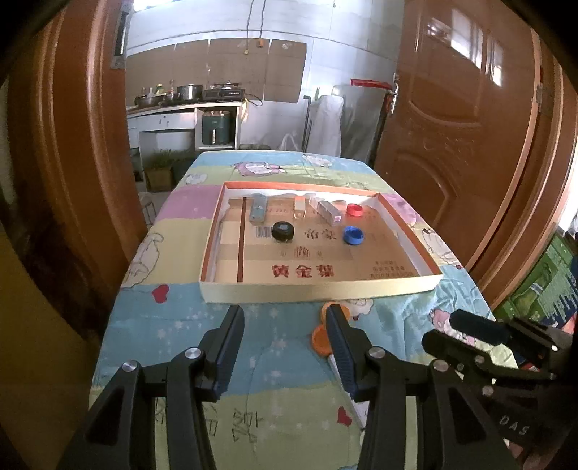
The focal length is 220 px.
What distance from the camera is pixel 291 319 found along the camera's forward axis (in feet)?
0.71

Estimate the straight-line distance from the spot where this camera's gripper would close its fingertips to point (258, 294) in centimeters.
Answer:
9.0

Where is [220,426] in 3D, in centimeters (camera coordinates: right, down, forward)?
(-5.1, 13.5, 12.8)

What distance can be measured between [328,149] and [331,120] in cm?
21.5

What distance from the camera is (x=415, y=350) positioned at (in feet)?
0.64

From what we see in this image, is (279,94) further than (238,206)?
Yes

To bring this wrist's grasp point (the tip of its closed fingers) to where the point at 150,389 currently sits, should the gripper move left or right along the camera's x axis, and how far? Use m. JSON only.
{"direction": "left", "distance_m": 0.052}

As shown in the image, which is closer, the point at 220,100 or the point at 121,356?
the point at 121,356

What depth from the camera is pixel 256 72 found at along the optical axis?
59.73 inches

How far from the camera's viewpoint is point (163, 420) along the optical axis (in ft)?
0.39

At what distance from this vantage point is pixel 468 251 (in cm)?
52.0

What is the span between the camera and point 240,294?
8.32 inches

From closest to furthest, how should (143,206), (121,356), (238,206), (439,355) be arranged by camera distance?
(439,355), (121,356), (238,206), (143,206)

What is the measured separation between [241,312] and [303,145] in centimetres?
206.2

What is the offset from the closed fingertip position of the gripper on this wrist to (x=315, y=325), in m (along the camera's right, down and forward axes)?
(0.030, 0.039, 0.084)

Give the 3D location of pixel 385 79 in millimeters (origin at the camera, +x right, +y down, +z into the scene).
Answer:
(1030, -1804, 1616)

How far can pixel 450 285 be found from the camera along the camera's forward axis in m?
0.28

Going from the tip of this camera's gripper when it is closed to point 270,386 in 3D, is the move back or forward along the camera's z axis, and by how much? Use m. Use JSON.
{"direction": "forward", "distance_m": 0.032}

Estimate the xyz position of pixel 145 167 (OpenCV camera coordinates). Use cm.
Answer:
(-122.6, -74.3, 154.4)

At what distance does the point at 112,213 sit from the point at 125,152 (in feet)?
0.26

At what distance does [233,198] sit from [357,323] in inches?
11.39

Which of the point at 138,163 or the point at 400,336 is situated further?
the point at 138,163

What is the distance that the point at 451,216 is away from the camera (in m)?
0.59

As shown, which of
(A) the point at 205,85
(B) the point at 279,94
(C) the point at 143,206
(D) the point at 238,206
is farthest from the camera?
(B) the point at 279,94

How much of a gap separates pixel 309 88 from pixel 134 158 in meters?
1.72

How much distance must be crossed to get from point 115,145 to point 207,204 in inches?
7.70

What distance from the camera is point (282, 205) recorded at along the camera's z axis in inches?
14.76
